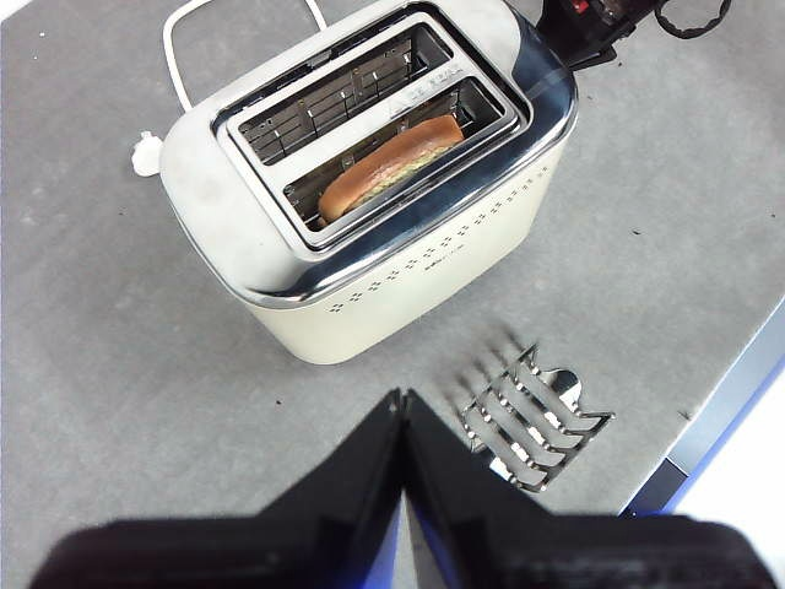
Q1. how long is the bread at (421, 144)
[inches] Format: JSON
A1. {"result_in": 3.9}

Q2. Depth of the toaster at (252, 158) from the viewer in inches? Format: JSON
A2. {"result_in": 13.1}

Q3. How far into the scene is the bread at (421, 144), counting from the camera in inches? Format: JSON
A3. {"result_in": 12.9}

